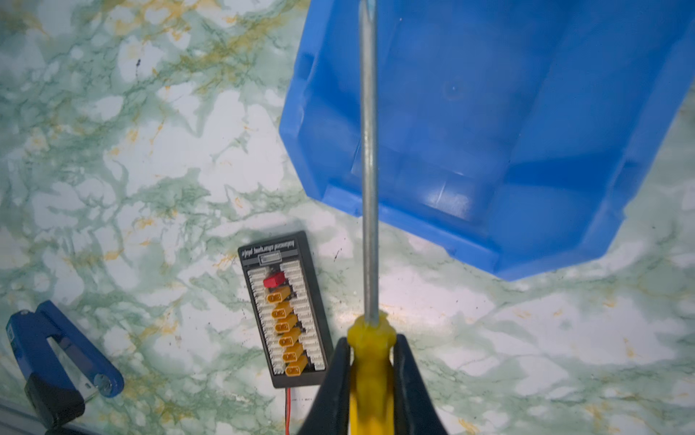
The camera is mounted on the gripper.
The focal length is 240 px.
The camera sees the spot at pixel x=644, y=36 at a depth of 107 mm.
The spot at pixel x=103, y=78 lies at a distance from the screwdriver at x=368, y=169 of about 365 mm.
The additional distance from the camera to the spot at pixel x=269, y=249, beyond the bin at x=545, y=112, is 59 mm.
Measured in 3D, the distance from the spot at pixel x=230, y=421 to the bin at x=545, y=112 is 421 mm.
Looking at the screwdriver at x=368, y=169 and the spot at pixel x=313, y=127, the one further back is the spot at pixel x=313, y=127.
